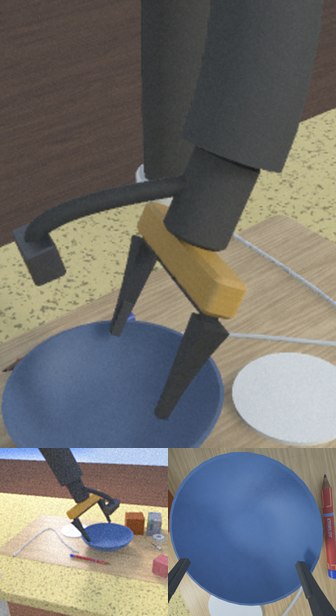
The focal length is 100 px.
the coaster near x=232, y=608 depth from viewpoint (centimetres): 16.9
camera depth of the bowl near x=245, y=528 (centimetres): 13.4
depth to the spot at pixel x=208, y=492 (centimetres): 11.6
